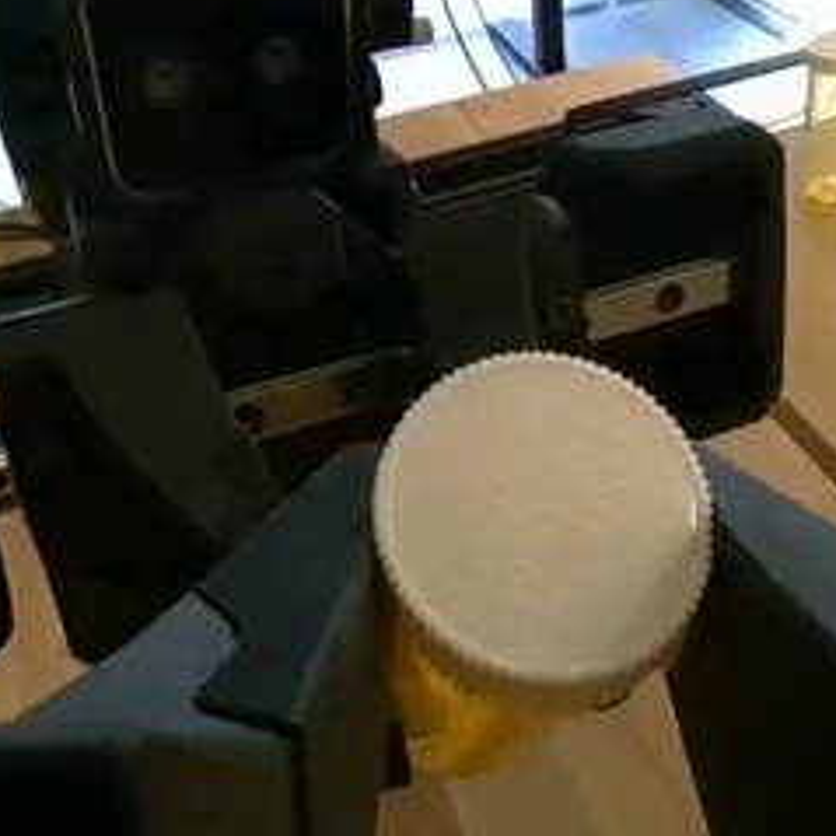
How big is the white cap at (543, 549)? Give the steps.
Actual size: about 2.7 cm
Edges: (543, 355), (543, 704)
Apparent size = 704 - 355 = 349 px
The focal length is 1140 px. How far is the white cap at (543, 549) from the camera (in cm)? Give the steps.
Depth = focal length * actual size / apparent size = 1140 * 2.7 / 349 = 8.8 cm
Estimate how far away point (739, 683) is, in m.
0.080
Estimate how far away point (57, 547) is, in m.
0.164
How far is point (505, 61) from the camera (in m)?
2.970
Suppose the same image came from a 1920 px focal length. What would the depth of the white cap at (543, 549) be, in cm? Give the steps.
Depth = focal length * actual size / apparent size = 1920 * 2.7 / 349 = 14.9 cm
